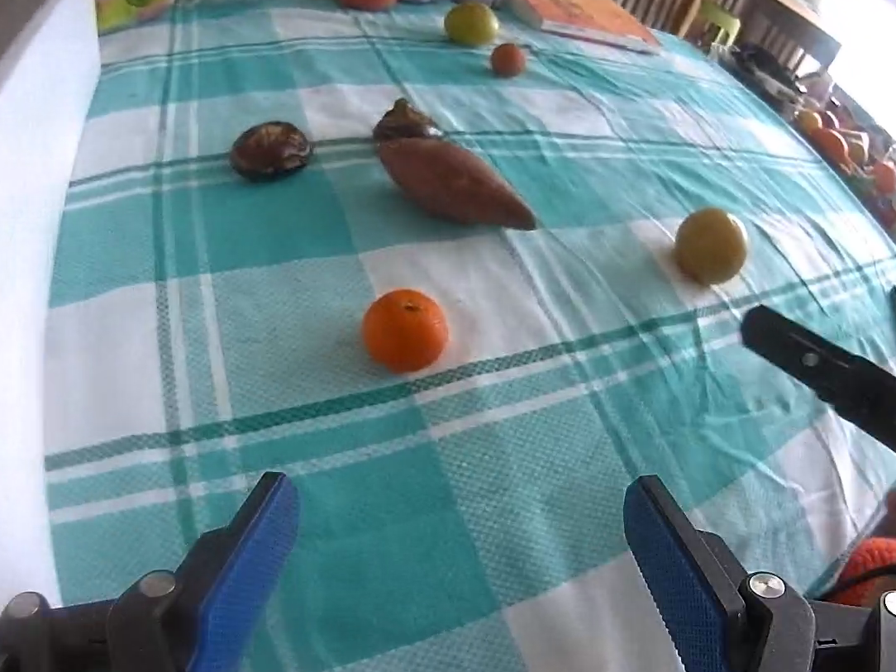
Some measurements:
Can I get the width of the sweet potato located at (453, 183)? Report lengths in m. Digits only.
0.040
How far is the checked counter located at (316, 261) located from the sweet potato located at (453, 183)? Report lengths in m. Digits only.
0.081
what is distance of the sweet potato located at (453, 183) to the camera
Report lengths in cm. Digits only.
25.5
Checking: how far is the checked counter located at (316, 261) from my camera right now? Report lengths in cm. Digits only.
23.8
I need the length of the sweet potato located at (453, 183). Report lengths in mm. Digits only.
95
